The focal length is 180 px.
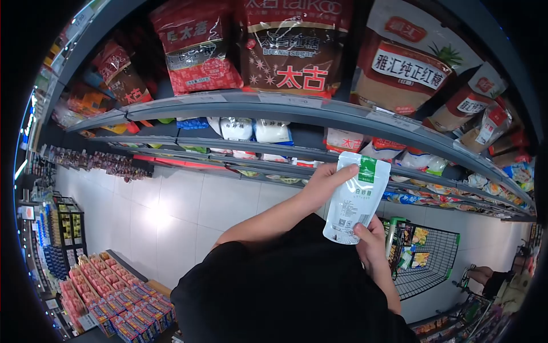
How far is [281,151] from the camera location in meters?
0.544

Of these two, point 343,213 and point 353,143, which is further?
point 353,143

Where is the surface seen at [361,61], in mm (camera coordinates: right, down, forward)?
(99, -153, 165)

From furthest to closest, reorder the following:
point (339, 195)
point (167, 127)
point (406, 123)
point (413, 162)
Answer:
1. point (167, 127)
2. point (413, 162)
3. point (339, 195)
4. point (406, 123)

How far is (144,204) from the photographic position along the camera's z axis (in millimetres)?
1645

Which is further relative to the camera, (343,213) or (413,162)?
(413,162)

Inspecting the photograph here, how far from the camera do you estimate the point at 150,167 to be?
1675mm

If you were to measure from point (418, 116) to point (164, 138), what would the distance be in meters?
0.820

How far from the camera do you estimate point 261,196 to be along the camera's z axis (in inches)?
64.06

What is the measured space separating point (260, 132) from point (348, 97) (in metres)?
0.324

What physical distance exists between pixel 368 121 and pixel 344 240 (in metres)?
0.238

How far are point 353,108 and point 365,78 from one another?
0.067 metres

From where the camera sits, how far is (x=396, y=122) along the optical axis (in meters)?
0.239

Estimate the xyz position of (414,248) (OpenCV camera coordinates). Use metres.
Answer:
(1.025, 0.507, 1.003)

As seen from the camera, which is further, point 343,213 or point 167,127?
point 167,127

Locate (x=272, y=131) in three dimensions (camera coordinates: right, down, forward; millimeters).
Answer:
(-30, -153, 508)

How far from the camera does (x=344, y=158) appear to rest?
31.1 centimetres

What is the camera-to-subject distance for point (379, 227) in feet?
1.123

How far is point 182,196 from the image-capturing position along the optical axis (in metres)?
1.680

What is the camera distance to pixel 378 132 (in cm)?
28.5

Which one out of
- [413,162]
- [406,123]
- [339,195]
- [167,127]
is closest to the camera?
[406,123]

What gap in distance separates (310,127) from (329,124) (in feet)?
0.695

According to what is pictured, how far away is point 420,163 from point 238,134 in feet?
2.002
